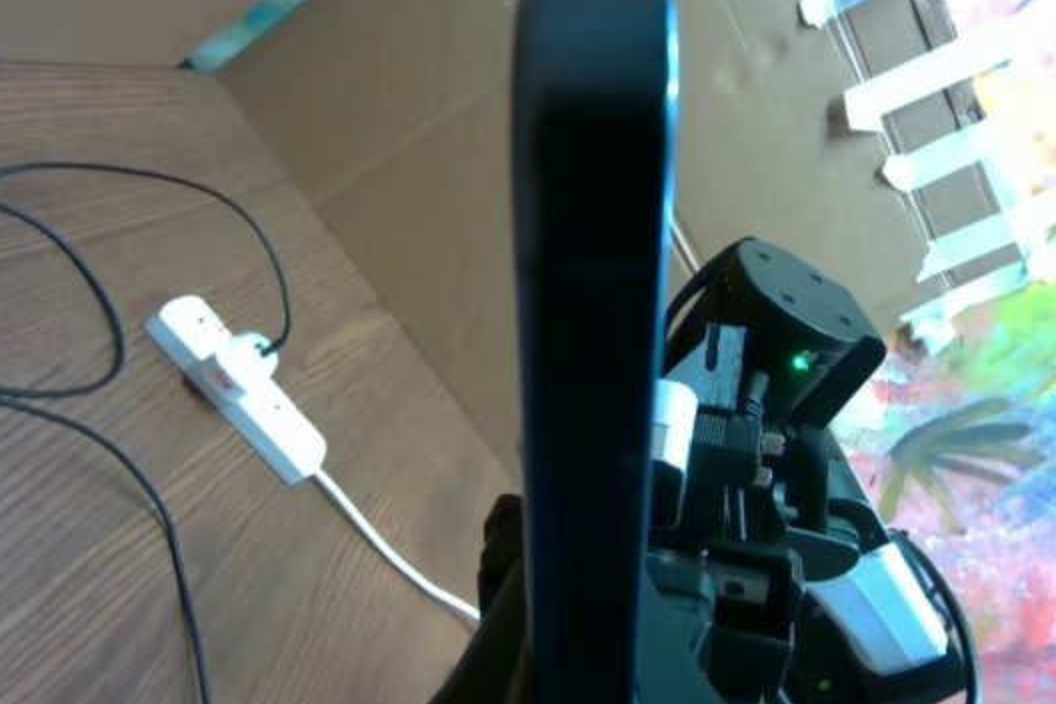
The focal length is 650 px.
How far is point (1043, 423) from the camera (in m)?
1.041
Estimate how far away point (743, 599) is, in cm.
20.5
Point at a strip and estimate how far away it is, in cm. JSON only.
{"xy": [889, 89], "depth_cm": 86.4}
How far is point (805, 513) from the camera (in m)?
0.278
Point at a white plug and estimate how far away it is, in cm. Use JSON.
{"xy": [217, 357], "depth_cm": 58.0}
